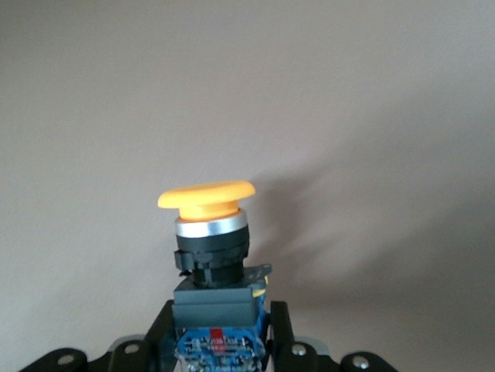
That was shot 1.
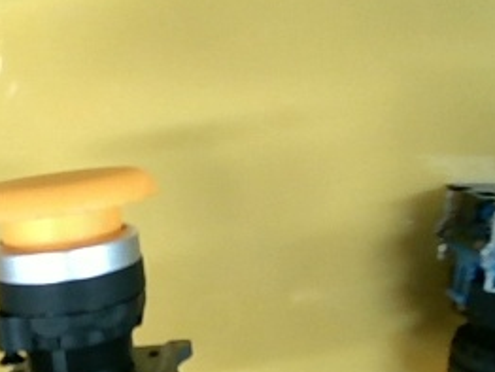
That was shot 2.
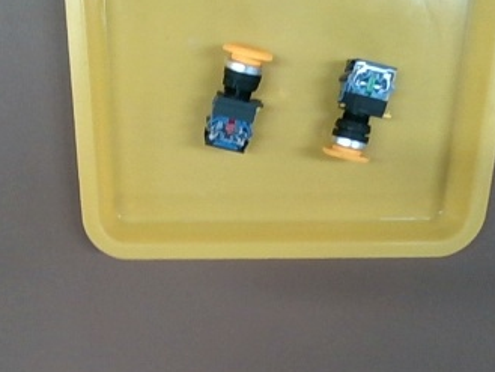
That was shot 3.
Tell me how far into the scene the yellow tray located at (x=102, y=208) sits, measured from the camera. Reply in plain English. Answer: From the viewpoint of this photo, the yellow tray located at (x=102, y=208) is 483 mm away.
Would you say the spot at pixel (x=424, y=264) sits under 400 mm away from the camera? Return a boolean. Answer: False
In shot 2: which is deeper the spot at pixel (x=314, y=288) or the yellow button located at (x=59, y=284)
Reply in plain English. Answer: Between the spot at pixel (x=314, y=288) and the yellow button located at (x=59, y=284), the object deeper in the scene is the spot at pixel (x=314, y=288).
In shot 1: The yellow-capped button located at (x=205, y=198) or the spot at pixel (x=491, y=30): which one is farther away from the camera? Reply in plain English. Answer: Looking at the yellow-capped button located at (x=205, y=198) and the spot at pixel (x=491, y=30), the one further back is the spot at pixel (x=491, y=30).
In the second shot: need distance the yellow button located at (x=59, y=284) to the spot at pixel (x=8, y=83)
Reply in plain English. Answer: As the crow flies, the yellow button located at (x=59, y=284) to the spot at pixel (x=8, y=83) is 90 mm.
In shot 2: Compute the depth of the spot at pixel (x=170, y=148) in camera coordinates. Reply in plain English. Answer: The spot at pixel (x=170, y=148) sits 216 mm from the camera.
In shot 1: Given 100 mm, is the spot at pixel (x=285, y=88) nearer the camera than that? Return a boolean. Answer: False
